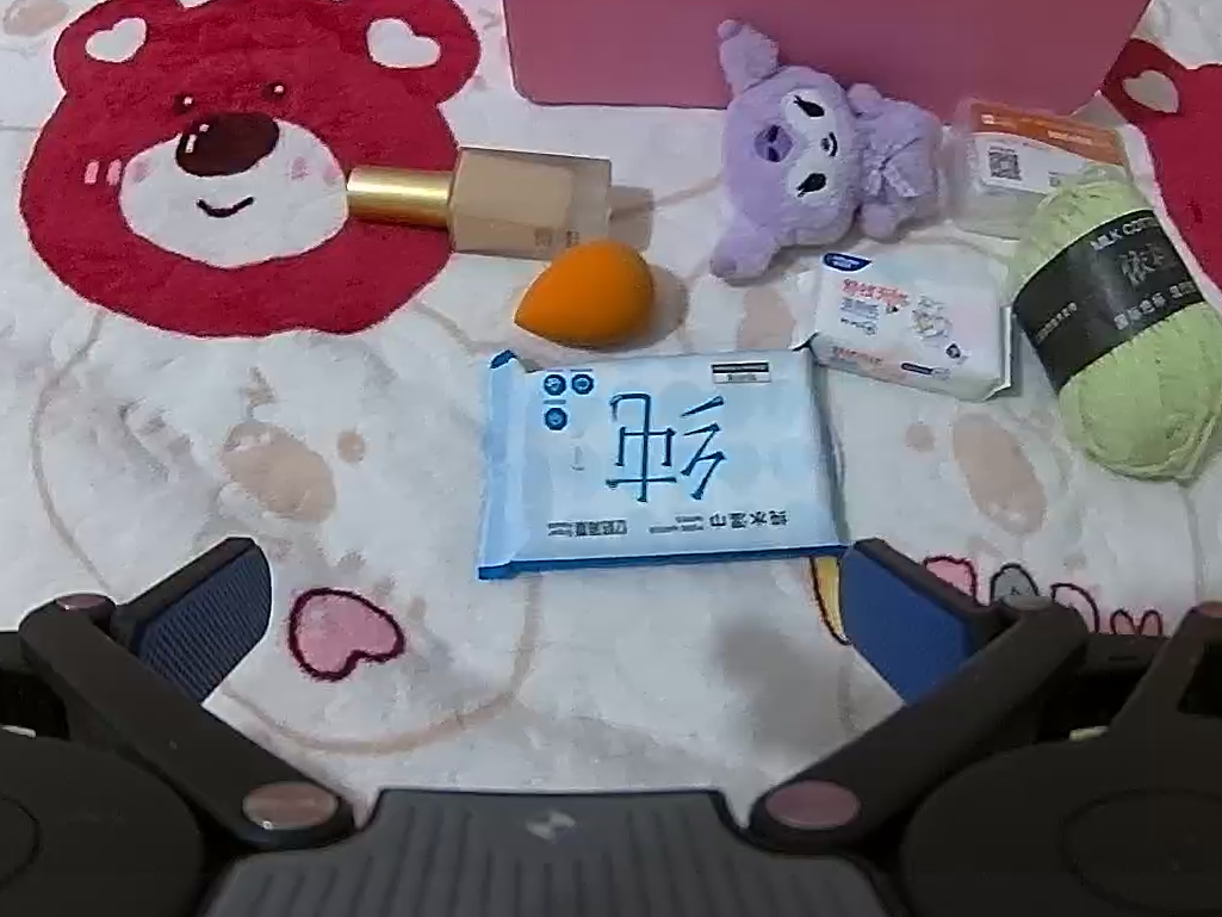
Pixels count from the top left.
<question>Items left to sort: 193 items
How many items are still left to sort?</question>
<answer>There are 193 items left to sort.</answer>
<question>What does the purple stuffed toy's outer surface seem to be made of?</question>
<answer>It seems to be made of soft, fuzzy plush fabric.</answer>
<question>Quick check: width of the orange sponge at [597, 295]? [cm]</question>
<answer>5.2 cm.</answer>
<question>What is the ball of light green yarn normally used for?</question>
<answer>Knitting or crocheting</answer>
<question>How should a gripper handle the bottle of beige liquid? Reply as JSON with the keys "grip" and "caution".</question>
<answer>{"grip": "hold firmly around the body", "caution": "avoid dropping it, as it may break or leak"}</answer>
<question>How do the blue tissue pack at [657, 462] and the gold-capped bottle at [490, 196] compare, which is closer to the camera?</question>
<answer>The blue tissue pack.</answer>
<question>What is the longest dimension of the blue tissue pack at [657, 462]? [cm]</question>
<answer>12.4 cm.</answer>
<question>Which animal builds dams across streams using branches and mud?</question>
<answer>The beaver builds dams across streams using branches and mud.</answer>
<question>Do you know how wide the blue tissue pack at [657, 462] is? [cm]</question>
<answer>7.6 cm.</answer>
